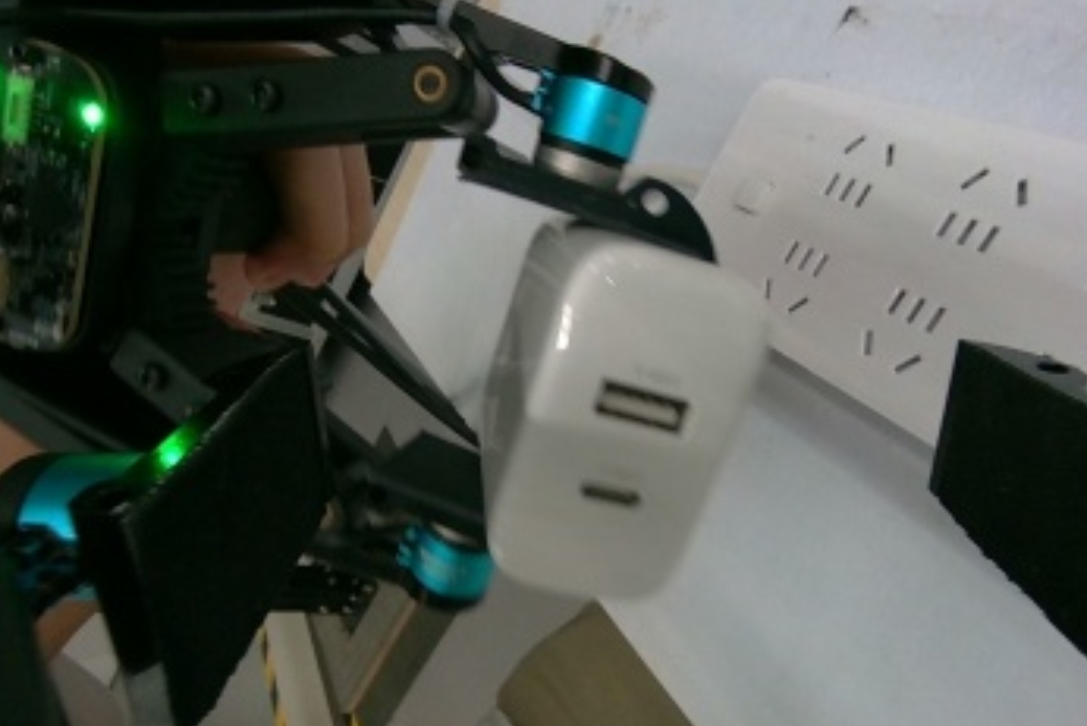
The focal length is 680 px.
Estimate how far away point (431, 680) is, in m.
1.232
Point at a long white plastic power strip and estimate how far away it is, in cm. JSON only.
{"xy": [925, 227], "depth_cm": 19.9}
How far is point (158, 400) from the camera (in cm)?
10.9
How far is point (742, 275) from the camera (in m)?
0.243
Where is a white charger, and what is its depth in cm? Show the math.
Pixel: (629, 356)
Endpoints: (555, 588), (663, 249)
Span in pixels = √((663 - 555)² + (588 - 249)²) = 356 px
Physical span ≈ 4.2 cm
Depth = focal length · physical span / span in pixels = 680 · 4.2 / 356 = 8.0 cm
